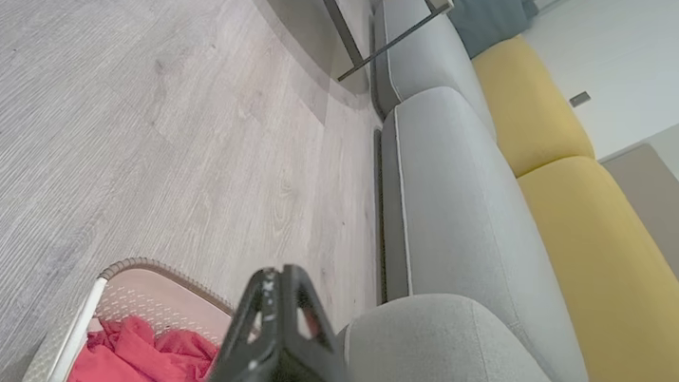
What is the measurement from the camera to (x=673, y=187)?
7.100 ft

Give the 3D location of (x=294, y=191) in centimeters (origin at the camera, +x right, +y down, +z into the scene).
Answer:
(-11.3, 0.0, 113.4)

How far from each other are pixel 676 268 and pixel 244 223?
1802mm

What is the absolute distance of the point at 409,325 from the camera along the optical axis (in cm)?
74.6

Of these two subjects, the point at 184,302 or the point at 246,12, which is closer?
the point at 184,302

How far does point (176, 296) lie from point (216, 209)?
0.350 m

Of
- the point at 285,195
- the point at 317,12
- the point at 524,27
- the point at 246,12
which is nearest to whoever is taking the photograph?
the point at 285,195

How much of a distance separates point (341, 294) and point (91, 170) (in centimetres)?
63.3

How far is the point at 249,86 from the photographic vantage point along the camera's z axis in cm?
118.9

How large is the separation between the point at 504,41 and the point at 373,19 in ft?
2.981

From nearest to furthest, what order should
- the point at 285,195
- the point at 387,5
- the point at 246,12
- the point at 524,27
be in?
the point at 285,195 → the point at 246,12 → the point at 387,5 → the point at 524,27

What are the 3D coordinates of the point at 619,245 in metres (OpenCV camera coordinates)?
(0.966, 0.192, 1.692)

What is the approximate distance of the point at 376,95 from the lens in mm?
2136

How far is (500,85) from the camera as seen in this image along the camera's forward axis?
9.023 feet

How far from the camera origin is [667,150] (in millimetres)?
2450

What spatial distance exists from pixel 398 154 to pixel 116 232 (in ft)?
3.781

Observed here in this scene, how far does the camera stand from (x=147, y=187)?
0.729m

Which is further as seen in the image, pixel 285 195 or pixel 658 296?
pixel 658 296

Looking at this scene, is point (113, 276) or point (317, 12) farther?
point (317, 12)

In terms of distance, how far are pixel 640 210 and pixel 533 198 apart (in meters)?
0.530

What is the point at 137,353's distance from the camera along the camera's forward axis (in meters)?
0.493

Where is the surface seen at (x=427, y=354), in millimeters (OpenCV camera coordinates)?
(129, 243, 690)

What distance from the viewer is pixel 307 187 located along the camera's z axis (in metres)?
1.196
